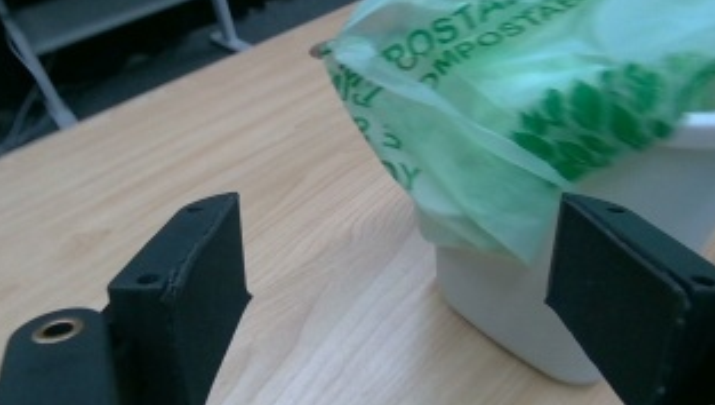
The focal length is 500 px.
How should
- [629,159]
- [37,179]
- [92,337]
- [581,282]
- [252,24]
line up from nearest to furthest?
[92,337] → [581,282] → [629,159] → [37,179] → [252,24]

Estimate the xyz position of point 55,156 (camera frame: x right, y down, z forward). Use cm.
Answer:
(-27.0, -4.1, 44.4)

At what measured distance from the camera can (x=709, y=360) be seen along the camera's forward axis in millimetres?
70

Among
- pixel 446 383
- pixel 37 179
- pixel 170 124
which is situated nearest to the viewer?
pixel 446 383

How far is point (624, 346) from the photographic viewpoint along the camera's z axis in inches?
3.19

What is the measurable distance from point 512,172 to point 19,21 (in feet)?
6.490

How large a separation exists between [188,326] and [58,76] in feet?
7.280

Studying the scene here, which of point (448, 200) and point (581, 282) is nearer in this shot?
point (581, 282)

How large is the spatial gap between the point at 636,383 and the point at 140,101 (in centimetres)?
52.0

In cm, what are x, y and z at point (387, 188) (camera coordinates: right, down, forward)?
(2.2, -1.0, 36.2)

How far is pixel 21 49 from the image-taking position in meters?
1.657

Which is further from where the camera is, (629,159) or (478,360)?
(478,360)

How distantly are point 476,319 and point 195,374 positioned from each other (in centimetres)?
20.1

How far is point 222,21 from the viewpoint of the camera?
207.9cm

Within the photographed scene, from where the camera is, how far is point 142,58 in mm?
2152

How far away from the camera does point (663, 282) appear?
0.072 metres

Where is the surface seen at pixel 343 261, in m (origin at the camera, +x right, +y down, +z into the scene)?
(-0.009, 0.038, 0.311)

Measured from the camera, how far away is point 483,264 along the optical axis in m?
0.224

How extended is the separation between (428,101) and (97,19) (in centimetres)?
198.8

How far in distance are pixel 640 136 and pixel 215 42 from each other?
228.1 cm

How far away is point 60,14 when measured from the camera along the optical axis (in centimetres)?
172.1

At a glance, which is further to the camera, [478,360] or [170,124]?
[170,124]

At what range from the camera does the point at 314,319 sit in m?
0.280
